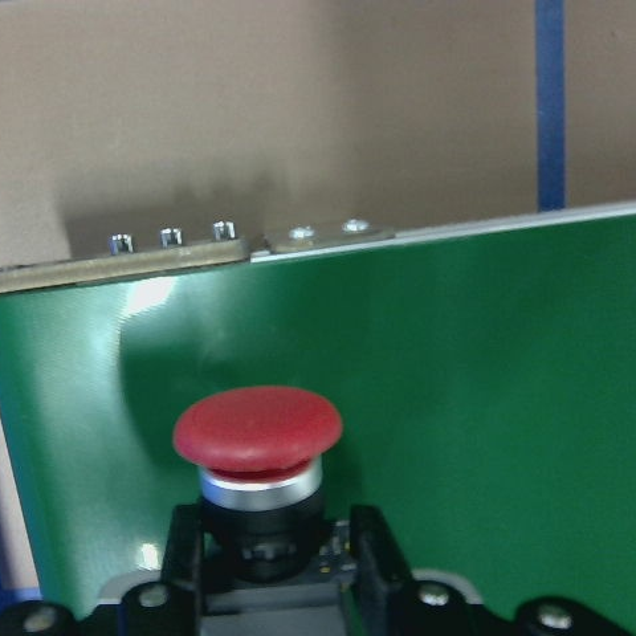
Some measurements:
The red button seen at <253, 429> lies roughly 41 mm from the fingertips.
